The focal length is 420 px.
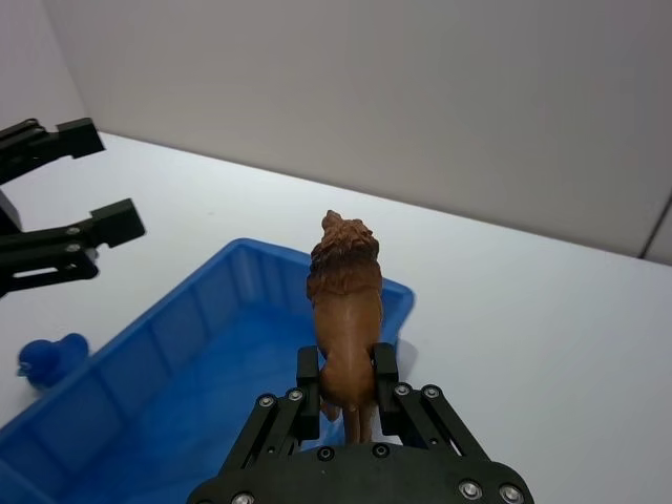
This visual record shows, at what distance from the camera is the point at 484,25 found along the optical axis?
1.325ft

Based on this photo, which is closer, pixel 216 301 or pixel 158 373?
pixel 158 373

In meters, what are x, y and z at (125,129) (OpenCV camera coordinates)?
(-0.394, -0.231, 0.773)

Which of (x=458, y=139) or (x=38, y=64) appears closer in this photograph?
(x=458, y=139)

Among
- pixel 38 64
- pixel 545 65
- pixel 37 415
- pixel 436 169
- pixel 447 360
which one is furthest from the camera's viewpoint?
pixel 38 64

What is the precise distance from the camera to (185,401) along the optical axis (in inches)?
12.72

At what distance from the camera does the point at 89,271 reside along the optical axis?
0.584 feet

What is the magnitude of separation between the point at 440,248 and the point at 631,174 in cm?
19.8

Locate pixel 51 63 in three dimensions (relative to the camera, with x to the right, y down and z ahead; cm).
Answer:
(-49.4, -33.0, 71.6)

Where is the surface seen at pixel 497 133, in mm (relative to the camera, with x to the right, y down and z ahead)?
(178, -130, 452)

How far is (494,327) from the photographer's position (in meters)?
0.377

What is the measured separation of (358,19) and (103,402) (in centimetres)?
44.6

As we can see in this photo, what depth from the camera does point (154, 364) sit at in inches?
12.56

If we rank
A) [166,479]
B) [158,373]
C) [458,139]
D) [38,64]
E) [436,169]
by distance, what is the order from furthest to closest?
[38,64], [436,169], [458,139], [158,373], [166,479]

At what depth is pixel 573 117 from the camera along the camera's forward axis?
404 millimetres

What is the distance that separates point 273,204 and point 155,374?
29.5 cm

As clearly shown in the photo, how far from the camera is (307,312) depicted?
384mm

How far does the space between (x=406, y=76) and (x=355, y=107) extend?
0.254ft

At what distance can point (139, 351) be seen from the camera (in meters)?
0.303

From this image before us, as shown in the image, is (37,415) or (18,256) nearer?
(18,256)

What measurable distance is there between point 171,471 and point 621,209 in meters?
0.475

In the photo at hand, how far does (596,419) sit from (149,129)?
30.01 inches

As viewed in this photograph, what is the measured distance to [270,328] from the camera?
0.381 meters
